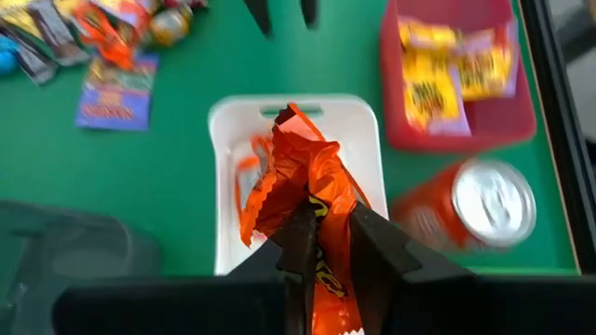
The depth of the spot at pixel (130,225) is 11.5 inches.
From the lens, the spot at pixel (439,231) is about 8.4 inches away.
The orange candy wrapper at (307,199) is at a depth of 4.1 inches.
